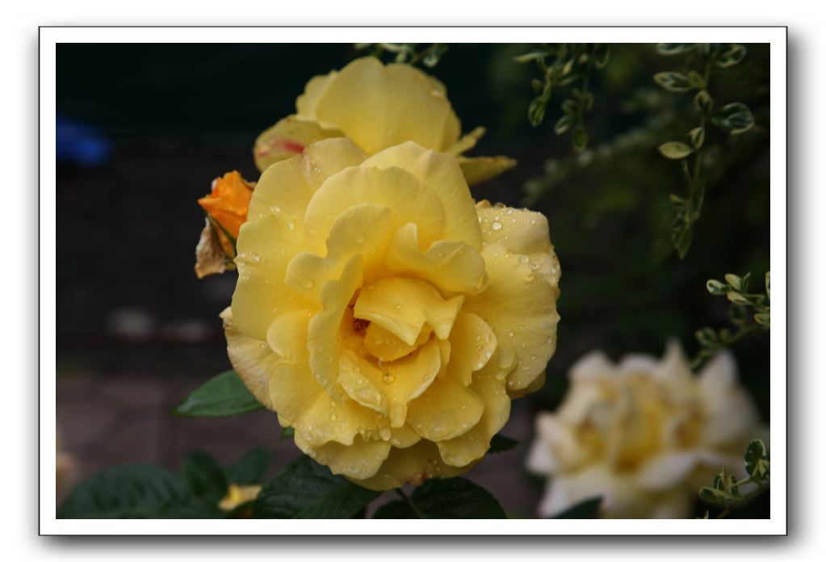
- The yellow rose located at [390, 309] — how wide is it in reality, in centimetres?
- ~9.7 centimetres.
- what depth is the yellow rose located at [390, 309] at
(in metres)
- ~0.382 metres.
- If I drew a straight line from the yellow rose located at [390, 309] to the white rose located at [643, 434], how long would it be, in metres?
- ~0.199 metres.
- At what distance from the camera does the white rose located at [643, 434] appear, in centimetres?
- ~54.7 centimetres.
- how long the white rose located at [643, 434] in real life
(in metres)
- ~0.092 metres.
